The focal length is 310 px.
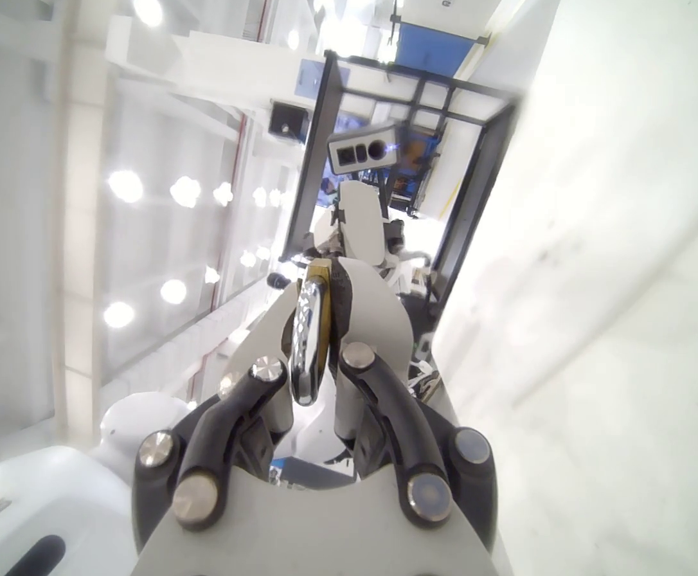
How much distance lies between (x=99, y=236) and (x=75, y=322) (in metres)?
1.073

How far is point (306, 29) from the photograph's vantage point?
455.5 centimetres

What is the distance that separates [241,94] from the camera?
333.7cm

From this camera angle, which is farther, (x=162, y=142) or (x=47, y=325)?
(x=162, y=142)

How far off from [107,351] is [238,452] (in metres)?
5.055

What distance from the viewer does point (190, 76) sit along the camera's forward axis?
3255mm

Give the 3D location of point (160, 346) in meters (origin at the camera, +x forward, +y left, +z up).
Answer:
(4.770, 3.105, -0.963)

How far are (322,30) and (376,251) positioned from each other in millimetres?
5883

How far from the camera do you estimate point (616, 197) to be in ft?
0.812

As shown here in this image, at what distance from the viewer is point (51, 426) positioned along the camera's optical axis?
11.257 feet

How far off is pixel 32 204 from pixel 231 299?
359.6cm

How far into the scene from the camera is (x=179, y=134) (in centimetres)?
389.6

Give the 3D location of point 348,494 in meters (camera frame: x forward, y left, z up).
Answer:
(0.062, 0.000, -0.042)

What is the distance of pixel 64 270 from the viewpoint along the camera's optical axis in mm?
3073

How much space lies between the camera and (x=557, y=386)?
252mm

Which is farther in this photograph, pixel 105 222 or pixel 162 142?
pixel 162 142

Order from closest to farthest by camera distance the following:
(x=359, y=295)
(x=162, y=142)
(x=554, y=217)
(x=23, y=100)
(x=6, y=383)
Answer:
1. (x=359, y=295)
2. (x=554, y=217)
3. (x=23, y=100)
4. (x=6, y=383)
5. (x=162, y=142)

